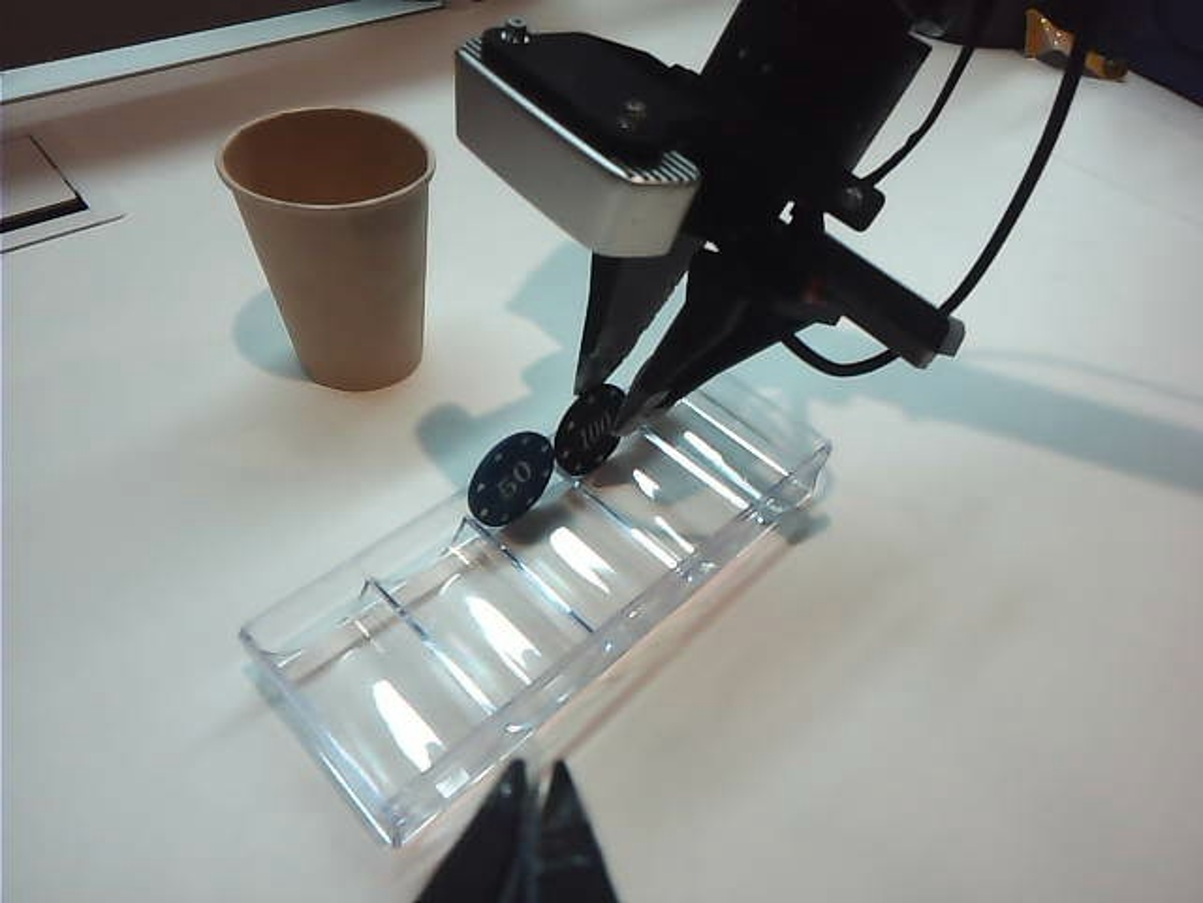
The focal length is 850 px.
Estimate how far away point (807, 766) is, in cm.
26.2
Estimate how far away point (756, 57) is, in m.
0.236
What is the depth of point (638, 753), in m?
0.260
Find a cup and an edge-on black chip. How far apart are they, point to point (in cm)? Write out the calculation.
Cup: at (328, 183), depth ≈ 35.0 cm
Edge-on black chip: at (587, 441), depth ≈ 31.9 cm
Gap across the image ≈ 15.0 cm
Depth gap = 35.0 - 31.9 = 3.1 cm
Straight-line distance = sqrt(gap across the image^2 + depth gap^2) = sqrt(15.0^2 + 3.1^2) = 15.3 cm
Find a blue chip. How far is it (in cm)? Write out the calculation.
Position in the image: (512, 478)
Edge pixels: (481, 519), (540, 436)
Size in the image = sqrt((540 - 481)^2 + (519 - 436)^2) = 102 px
Actual size ≈ 3.6 cm
Distance = focal length * actual size / size in the image = 850 * 3.6 / 102 = 30.0 cm
